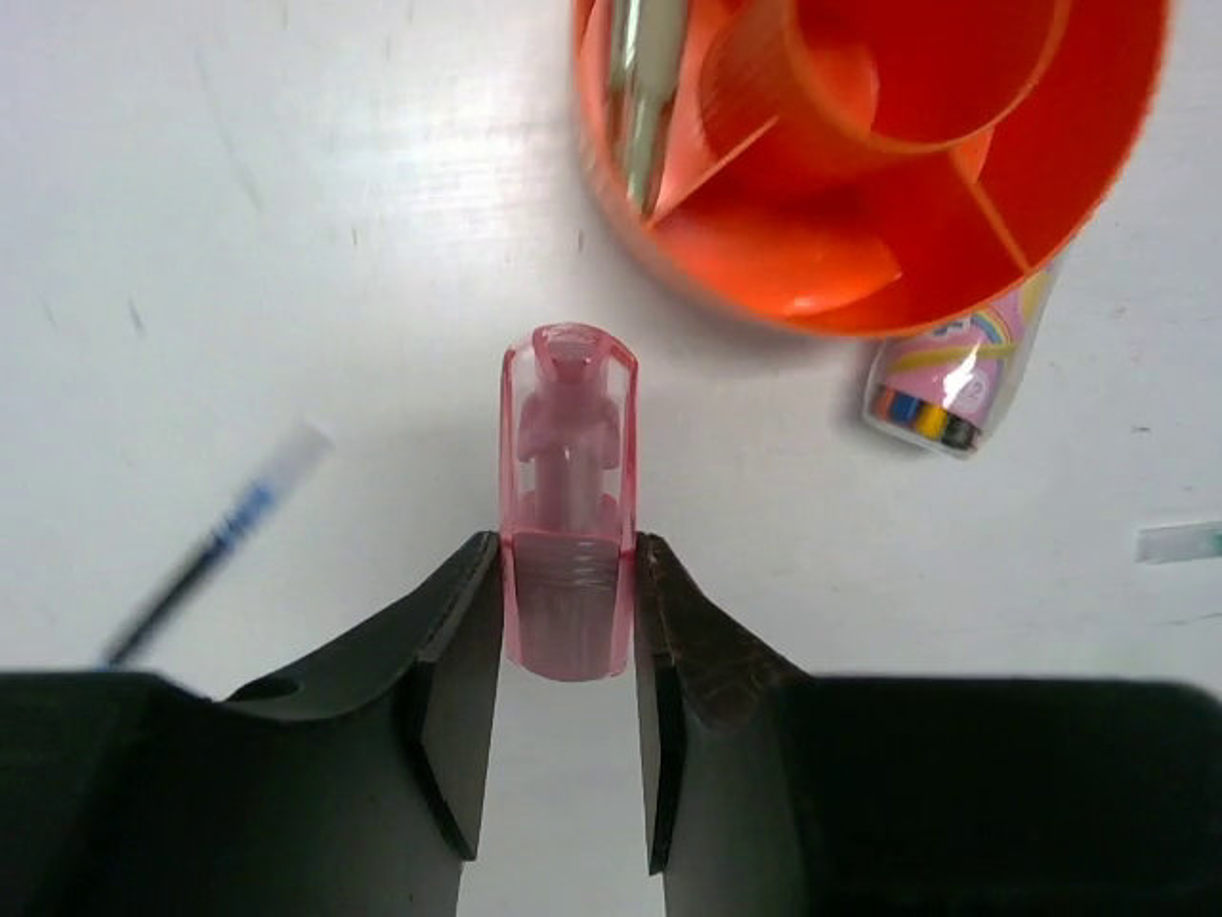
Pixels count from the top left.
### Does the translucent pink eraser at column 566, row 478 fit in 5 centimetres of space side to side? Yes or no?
yes

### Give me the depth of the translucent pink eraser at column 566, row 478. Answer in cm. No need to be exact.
roughly 14 centimetres

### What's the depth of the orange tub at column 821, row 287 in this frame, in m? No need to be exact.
roughly 0.26 metres

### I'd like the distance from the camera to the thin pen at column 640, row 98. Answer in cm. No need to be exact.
roughly 22 centimetres

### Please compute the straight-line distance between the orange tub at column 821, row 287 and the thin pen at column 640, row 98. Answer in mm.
roughly 91 millimetres

